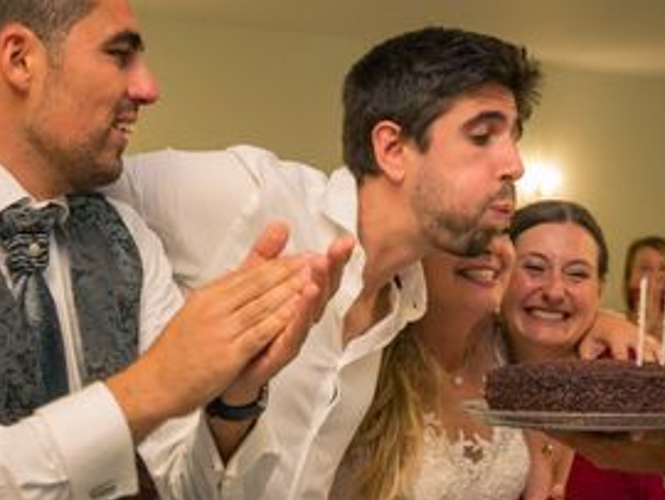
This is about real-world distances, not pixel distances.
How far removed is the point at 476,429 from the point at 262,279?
1.24 m

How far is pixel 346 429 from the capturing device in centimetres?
217

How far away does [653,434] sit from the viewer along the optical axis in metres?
2.08

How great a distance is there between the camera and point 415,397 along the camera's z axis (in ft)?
8.36

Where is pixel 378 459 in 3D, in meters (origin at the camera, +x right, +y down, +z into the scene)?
(0.08, 0.36, 2.46)

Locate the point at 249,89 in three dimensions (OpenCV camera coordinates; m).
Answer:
(-0.59, -1.14, 10.50)

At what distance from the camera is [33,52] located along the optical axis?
173 cm

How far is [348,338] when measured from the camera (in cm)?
228

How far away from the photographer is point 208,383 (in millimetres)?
1398

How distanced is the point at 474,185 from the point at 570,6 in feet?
24.3

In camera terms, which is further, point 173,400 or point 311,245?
point 311,245

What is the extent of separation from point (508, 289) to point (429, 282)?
0.68 feet

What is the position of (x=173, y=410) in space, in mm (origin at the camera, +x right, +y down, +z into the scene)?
(-155, 157, 1414)

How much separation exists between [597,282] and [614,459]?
0.68 meters

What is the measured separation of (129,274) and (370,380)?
0.53m

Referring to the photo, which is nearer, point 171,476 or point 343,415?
point 171,476

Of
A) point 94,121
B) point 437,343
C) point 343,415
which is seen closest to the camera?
point 94,121

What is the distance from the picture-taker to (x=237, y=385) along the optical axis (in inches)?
63.1

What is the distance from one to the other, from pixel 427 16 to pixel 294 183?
7.68m

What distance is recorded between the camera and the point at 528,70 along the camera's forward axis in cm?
237

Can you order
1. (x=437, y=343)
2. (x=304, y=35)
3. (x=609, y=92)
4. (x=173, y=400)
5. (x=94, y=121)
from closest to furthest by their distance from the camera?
(x=173, y=400) → (x=94, y=121) → (x=437, y=343) → (x=304, y=35) → (x=609, y=92)

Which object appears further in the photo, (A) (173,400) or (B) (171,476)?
(B) (171,476)

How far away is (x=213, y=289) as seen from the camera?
56.3 inches
